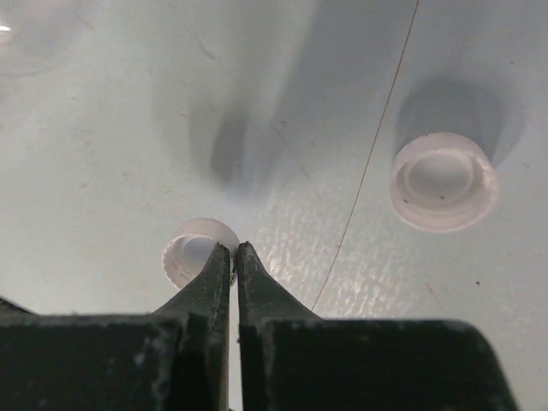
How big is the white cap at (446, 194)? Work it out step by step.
Actual size ≈ 3.3 cm
Edge pixels: (418, 138), (463, 228)
Size in pixels = √((463 - 418)² + (228 - 138)²) = 101 px
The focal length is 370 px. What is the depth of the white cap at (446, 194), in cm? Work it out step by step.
Depth = focal length · actual size / size in pixels = 370 · 3.3 / 101 = 12.1 cm
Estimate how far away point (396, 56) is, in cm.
11.3
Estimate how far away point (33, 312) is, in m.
0.308
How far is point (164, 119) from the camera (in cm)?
15.7
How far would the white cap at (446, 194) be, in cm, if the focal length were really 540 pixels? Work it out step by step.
Depth = focal length · actual size / size in pixels = 540 · 3.3 / 101 = 17.6 cm
